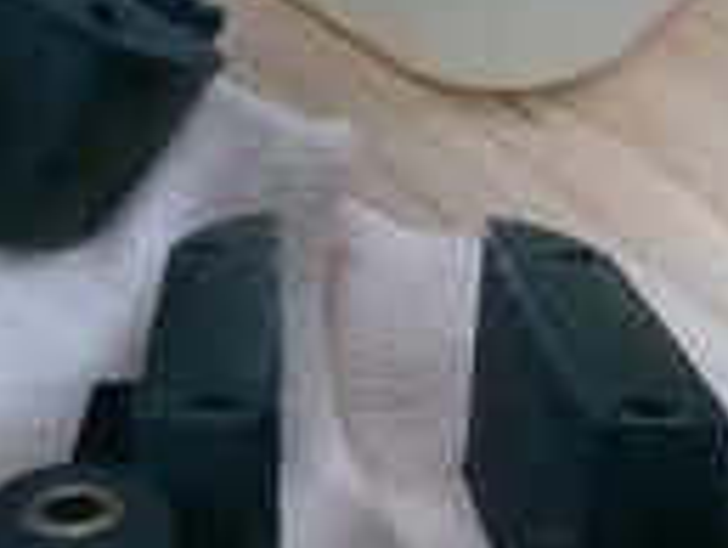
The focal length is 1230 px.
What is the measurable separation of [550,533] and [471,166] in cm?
9.5

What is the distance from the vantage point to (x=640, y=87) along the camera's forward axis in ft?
0.59

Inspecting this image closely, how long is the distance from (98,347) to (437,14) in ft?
0.26

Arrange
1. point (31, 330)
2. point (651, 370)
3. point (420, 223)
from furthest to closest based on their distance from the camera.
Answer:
point (420, 223) → point (31, 330) → point (651, 370)

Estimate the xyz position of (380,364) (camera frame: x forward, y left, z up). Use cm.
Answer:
(13.0, -0.2, -1.0)

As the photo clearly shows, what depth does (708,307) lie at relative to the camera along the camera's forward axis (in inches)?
6.28

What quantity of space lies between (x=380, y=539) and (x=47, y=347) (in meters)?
0.04

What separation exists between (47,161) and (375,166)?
80 millimetres

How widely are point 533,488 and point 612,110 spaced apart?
0.332 feet

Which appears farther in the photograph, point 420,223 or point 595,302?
point 420,223

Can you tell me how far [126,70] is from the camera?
93 mm

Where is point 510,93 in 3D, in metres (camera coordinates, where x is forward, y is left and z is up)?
(0.179, -0.021, 0.026)

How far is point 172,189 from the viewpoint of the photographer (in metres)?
0.10

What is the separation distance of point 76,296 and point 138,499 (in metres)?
0.04

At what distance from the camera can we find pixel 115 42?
0.09 meters

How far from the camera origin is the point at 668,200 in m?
0.17

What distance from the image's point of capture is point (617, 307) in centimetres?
8.8

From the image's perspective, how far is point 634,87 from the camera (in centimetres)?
18.0

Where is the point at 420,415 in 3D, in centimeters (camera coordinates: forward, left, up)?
(13.0, -0.6, -1.5)

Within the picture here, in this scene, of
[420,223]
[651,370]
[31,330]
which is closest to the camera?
[651,370]

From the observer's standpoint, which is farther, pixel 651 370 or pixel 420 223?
pixel 420 223

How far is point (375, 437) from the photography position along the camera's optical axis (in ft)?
0.42
